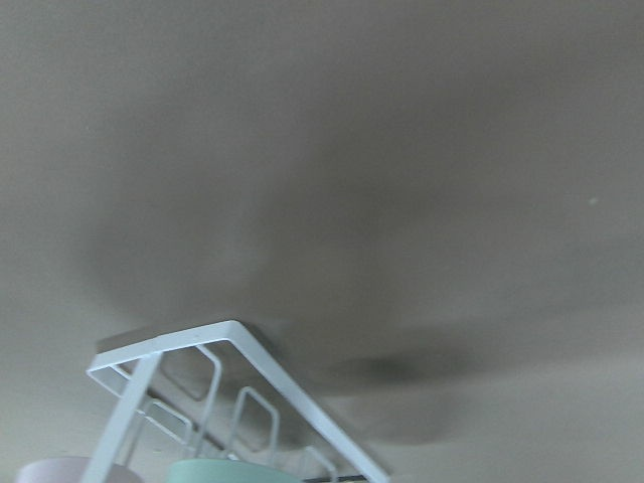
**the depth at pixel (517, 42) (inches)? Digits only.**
6.3

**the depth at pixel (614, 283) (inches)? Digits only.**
8.7

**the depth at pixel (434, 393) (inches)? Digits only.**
12.1

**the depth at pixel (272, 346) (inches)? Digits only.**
11.8

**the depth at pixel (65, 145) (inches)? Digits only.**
8.6

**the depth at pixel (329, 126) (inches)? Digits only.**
7.5

